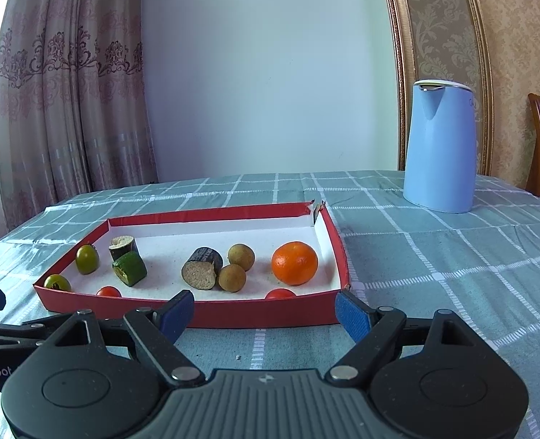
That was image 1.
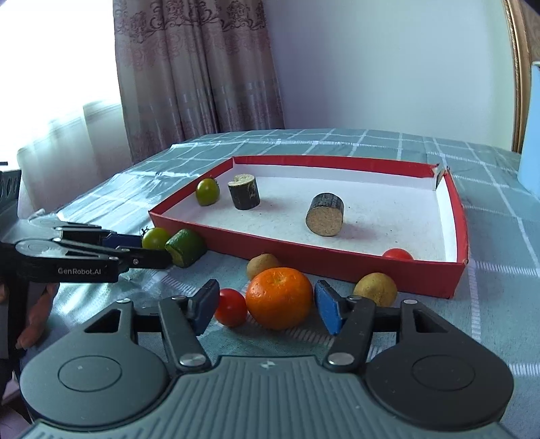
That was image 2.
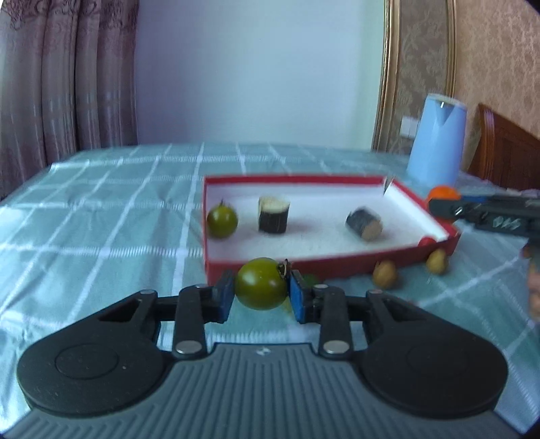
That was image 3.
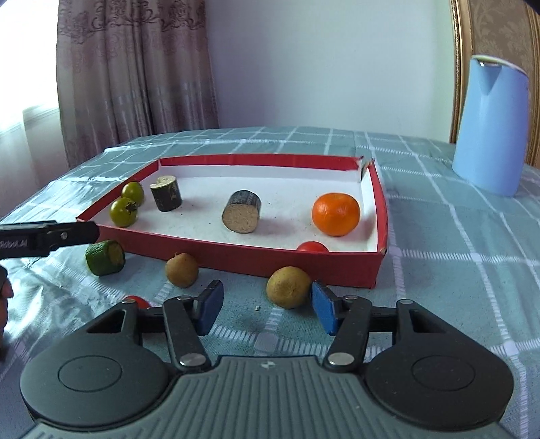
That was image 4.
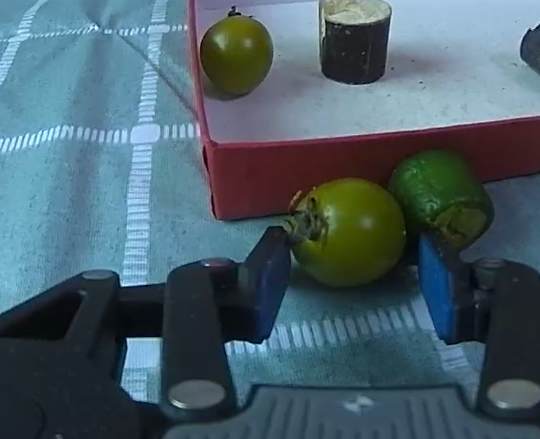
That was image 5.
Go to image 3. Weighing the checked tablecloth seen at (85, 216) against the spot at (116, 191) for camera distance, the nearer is the checked tablecloth seen at (85, 216).
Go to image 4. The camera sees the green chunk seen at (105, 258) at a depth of 19.6 centimeters.
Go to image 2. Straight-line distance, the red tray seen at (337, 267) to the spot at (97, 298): 22.3 centimeters.
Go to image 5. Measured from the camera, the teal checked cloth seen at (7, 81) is 26.2 centimeters away.
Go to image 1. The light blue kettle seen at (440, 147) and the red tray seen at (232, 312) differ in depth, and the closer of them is the red tray.
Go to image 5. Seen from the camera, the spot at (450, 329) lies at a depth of 10.1 centimeters.
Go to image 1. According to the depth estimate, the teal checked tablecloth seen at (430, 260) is 26.9 centimeters from the camera.
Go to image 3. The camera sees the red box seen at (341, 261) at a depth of 21.3 centimeters.
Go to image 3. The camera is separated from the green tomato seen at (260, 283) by 13.6 centimeters.
